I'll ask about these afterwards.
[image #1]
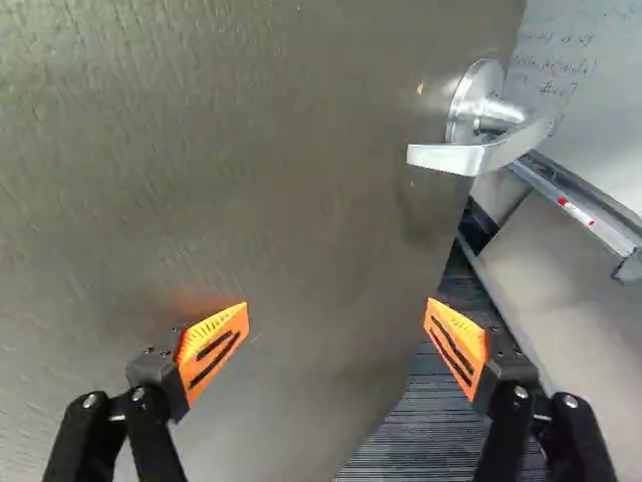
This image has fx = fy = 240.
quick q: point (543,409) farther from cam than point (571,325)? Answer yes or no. no
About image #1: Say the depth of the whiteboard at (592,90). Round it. 24 inches
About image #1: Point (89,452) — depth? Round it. 3 inches
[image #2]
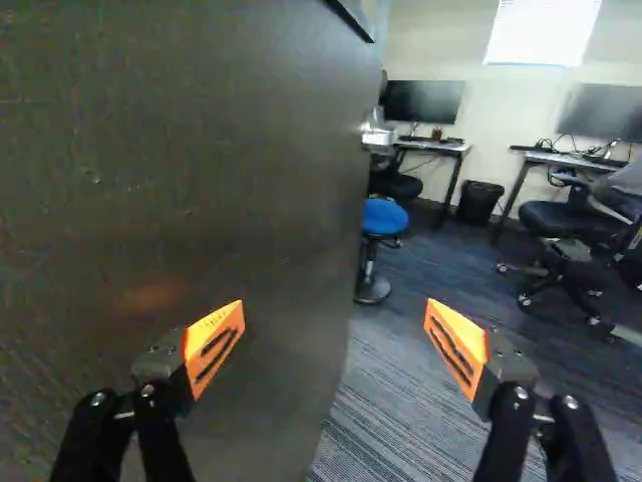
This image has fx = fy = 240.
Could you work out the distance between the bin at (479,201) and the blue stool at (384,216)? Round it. 66 inches
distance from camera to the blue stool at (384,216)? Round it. 49 inches
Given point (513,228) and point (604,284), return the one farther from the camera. point (513,228)
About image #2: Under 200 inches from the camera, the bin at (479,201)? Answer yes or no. yes
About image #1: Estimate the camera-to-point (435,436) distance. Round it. 32 inches
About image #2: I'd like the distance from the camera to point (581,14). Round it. 65 inches
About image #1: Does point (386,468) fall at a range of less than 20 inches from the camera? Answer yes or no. no
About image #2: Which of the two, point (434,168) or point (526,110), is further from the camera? point (434,168)
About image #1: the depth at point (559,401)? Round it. 4 inches
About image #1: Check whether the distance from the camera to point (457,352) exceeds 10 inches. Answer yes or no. no
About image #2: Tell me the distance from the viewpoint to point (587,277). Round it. 68 inches
